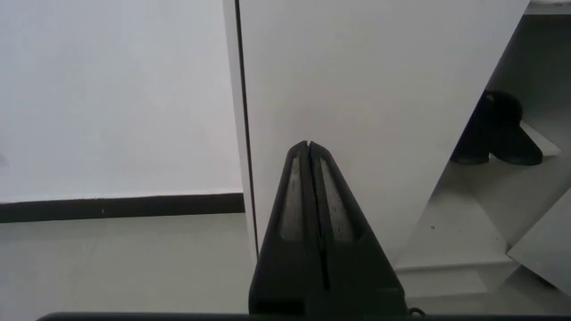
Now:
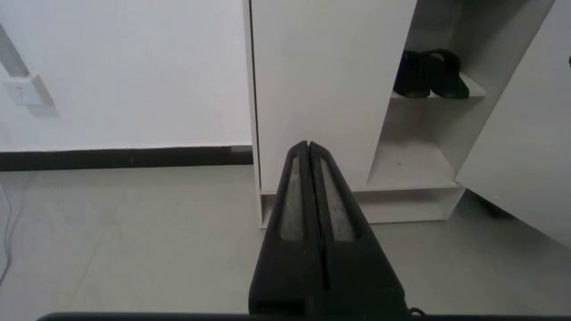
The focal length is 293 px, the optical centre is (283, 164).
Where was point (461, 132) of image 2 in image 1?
[517, 193]
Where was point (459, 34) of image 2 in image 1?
[516, 66]
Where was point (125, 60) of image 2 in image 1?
[84, 99]
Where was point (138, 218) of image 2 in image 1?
[107, 292]
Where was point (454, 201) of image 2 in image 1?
[503, 276]
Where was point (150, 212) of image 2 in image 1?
[122, 283]
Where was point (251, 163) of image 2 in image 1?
[244, 210]
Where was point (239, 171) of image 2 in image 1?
[233, 224]
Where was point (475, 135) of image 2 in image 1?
[542, 204]
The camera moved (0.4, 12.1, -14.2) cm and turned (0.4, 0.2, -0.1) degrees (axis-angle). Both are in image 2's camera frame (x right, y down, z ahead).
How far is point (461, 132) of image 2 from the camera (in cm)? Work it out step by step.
Match in image 1: (517, 193)
Lens distortion: small
Without the rotation = (517, 193) rotated by (-0.4, -0.2, 0.1) degrees = (515, 195)
Disparity in y = 195 − 132 = 63 px
Pixels from centre = 195 − 164 = 31 px
Depth = (focal length × move down − pixels from centre × move ahead) / disparity = (293 × 12.1 − 31 × (-14.2)) / 63 = (3545.3 − (-440.2)) / 63 = 3985.5 / 63 = 63.3 cm
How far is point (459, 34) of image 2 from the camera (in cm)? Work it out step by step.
Match in image 1: (516, 66)
Lens distortion: small
Without the rotation = (516, 66) rotated by (-0.4, -0.2, 0.1) degrees = (514, 69)
Disparity in x = 514 − 459 = 55 px
Pixels from centre = 514 − 283 = 231 px
Depth = (focal length × move right − pixels from centre × move ahead) / disparity = (293 × 0.4 − 231 × (-14.2)) / 55 = (117.2 − (-3280.2)) / 55 = 3397.4 / 55 = 61.8 cm
